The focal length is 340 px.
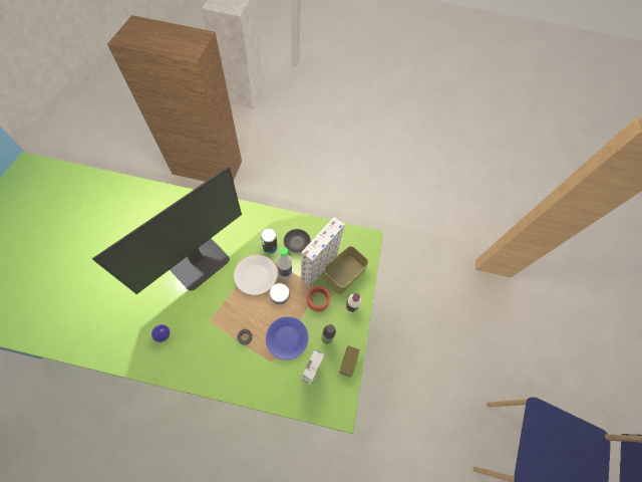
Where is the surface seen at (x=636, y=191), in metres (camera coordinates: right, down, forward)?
(1.506, -0.237, 1.632)

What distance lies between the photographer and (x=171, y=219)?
1157 millimetres

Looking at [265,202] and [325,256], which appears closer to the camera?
[325,256]

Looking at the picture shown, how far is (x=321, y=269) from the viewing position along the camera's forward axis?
4.802ft

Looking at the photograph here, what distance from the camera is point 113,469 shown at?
1.903 meters

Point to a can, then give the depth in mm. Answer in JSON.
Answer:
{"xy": [279, 293], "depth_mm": 1423}

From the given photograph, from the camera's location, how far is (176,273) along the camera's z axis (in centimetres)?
146.1

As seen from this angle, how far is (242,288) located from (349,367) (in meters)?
0.539

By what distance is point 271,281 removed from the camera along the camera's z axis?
1468 millimetres

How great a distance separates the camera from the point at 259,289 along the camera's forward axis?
1.450m

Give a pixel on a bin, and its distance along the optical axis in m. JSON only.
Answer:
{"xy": [345, 269], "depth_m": 1.529}

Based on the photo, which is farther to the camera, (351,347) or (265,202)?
(265,202)

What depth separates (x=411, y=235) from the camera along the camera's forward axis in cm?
273.1

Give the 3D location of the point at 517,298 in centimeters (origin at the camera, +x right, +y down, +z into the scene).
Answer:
(145.6, 42.8, 253.9)

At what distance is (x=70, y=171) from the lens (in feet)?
5.507

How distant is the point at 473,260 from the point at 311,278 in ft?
5.776

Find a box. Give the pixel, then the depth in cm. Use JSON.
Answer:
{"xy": [321, 251], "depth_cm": 126.4}

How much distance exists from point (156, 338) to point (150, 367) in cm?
11.0

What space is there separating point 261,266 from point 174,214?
0.470 meters

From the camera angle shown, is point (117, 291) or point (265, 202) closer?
point (117, 291)
